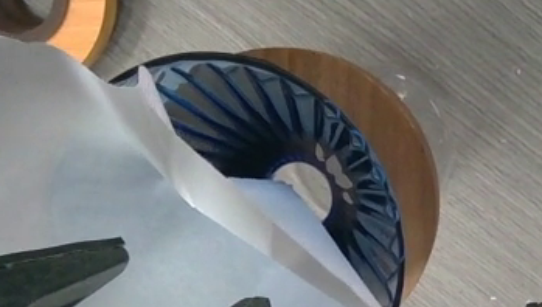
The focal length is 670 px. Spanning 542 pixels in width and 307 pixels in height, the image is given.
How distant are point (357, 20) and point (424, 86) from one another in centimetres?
4.7

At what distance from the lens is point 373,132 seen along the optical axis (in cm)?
20.4

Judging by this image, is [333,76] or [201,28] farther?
[201,28]

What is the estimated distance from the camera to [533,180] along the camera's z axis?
32.8 centimetres

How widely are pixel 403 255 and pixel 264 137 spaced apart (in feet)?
0.20

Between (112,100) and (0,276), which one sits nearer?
(0,276)

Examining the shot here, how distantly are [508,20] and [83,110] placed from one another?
23.3 cm

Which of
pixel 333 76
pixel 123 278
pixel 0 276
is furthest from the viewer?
pixel 333 76

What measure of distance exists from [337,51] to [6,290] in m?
0.25

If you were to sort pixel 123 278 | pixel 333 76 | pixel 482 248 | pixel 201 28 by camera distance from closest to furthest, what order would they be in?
pixel 123 278 → pixel 333 76 → pixel 482 248 → pixel 201 28

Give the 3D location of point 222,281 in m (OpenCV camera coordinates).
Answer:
(-0.012, 0.034, 0.180)

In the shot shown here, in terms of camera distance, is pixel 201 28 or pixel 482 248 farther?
pixel 201 28

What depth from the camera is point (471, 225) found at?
1.121ft

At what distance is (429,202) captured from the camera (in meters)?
0.21

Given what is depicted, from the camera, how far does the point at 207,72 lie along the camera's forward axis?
169 millimetres

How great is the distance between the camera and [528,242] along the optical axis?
33.2 cm

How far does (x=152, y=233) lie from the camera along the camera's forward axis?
182 millimetres

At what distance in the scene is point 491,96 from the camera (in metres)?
0.33

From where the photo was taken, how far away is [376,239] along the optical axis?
0.547 feet

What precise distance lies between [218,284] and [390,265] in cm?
4.8

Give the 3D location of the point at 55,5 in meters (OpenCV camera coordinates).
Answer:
(-0.105, -0.073, 0.377)

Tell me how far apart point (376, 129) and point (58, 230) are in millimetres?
92

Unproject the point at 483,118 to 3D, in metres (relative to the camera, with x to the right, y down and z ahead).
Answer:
(0.108, -0.018, 0.333)
